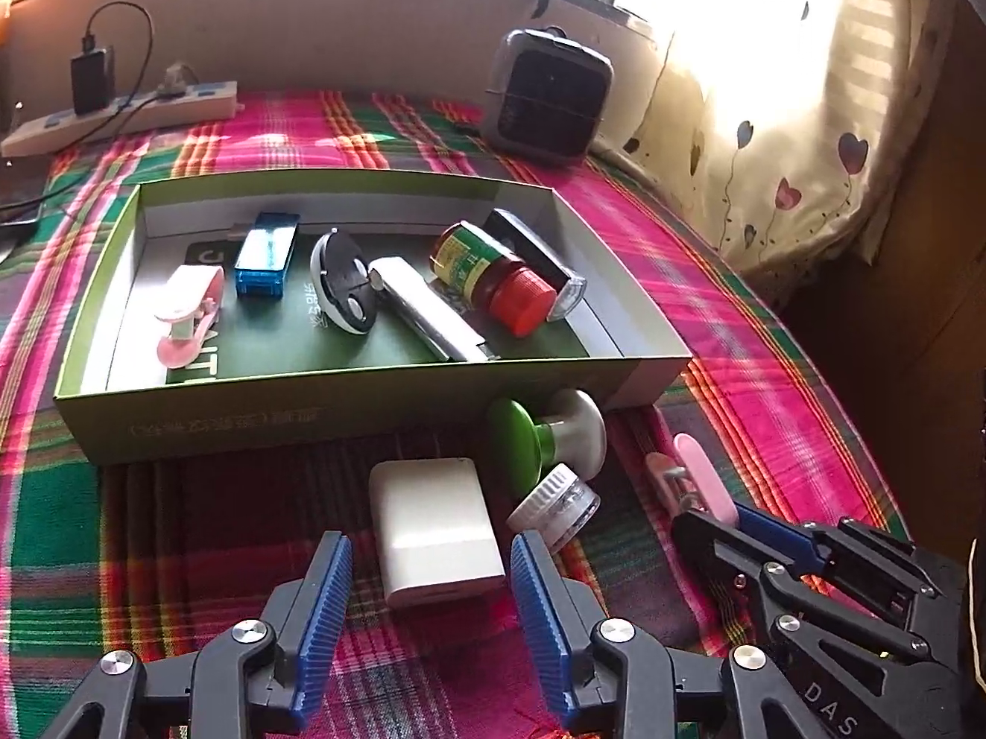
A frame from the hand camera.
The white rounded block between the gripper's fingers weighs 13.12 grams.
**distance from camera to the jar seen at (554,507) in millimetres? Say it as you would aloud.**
One hundred thirty-four millimetres

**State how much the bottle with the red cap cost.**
Can't tell from the photo.

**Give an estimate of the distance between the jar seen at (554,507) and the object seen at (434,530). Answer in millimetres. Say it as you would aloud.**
Thirty-eight millimetres

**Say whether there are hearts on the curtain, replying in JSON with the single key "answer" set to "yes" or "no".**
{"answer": "yes"}

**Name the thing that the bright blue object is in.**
The open shallow box.

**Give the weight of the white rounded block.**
13.12 grams

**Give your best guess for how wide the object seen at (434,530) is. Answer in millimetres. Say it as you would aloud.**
Thirty-three millimetres

